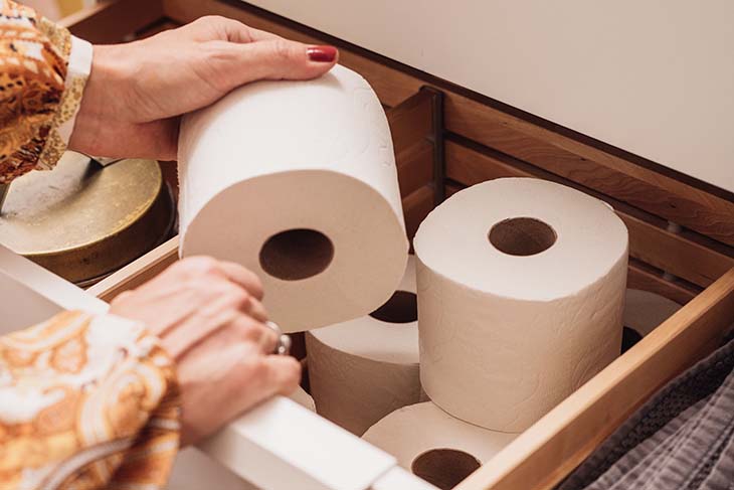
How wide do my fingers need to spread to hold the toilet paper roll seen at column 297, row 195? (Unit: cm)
Around 11.1 centimetres across.

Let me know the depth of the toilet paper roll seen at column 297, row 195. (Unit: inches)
Estimated at 28.7 inches.

